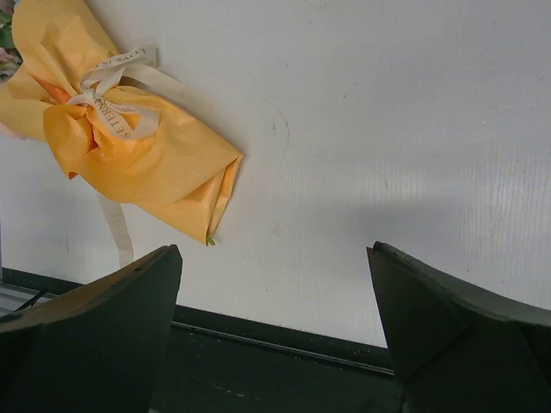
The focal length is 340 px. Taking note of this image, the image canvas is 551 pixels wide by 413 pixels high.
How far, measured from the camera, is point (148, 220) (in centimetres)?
47.4

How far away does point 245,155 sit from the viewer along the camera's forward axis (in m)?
0.402

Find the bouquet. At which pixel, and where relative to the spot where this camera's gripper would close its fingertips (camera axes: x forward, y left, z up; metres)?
[129,146], offset (0.275, 0.185, 0.099)

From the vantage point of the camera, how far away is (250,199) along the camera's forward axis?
402 mm

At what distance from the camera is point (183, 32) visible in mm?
431

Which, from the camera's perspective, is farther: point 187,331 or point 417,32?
point 187,331

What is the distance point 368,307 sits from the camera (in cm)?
34.9

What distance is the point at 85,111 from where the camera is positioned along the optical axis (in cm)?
42.7

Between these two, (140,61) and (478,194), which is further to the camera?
(140,61)

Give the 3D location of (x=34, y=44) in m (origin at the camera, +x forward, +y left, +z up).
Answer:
(0.417, 0.304, 0.209)

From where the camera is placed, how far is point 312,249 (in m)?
0.372

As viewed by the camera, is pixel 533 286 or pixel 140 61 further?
pixel 140 61

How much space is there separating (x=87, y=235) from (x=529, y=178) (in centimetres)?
58.0

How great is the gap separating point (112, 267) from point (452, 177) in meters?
0.478

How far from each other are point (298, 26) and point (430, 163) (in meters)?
0.204

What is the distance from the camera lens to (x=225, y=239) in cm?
42.0

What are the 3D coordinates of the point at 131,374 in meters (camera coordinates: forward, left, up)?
(0.101, 0.044, -0.050)

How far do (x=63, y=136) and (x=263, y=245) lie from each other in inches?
11.16
